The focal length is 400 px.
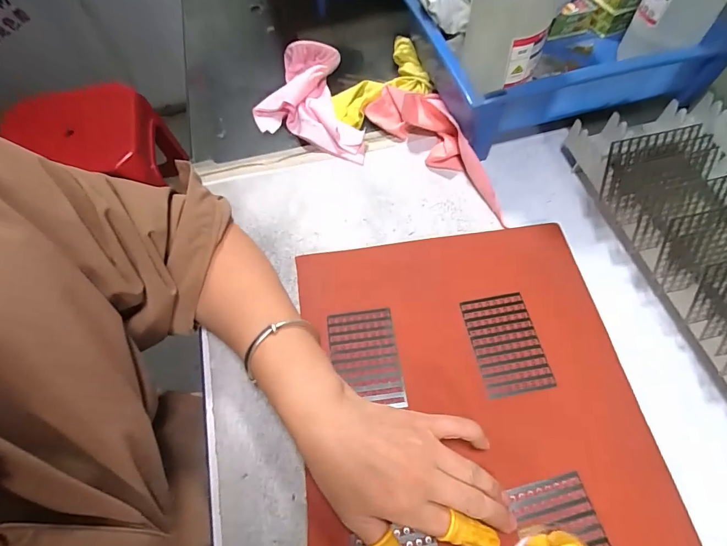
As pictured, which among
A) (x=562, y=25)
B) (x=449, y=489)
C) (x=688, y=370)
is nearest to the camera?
(x=449, y=489)

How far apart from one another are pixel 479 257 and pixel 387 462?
20.4 cm

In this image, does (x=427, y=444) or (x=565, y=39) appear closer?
(x=427, y=444)

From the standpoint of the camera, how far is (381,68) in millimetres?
594

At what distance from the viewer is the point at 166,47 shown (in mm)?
1549

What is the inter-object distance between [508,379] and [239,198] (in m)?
0.318

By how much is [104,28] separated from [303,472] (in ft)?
6.002

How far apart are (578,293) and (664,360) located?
84mm

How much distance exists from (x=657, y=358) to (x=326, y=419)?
278 mm

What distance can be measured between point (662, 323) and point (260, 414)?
351 mm

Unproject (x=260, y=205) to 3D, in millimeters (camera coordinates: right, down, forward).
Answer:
(-110, -73, 423)

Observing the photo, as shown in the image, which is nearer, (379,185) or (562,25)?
(379,185)

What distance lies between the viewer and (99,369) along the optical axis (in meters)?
0.205

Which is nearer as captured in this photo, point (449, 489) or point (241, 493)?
point (449, 489)

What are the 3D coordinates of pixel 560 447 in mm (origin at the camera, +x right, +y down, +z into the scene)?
(146, 129, 294)

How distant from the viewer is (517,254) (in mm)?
371

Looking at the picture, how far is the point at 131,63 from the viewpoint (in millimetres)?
1567

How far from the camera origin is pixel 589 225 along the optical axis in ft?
1.298

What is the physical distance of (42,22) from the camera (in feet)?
4.539

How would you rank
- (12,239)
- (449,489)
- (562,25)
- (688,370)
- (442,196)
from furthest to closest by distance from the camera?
1. (562,25)
2. (442,196)
3. (688,370)
4. (449,489)
5. (12,239)

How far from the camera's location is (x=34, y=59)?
145.4cm

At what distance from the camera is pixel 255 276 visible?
327 mm

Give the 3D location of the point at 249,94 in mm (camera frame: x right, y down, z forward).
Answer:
(-500, -780, 1735)
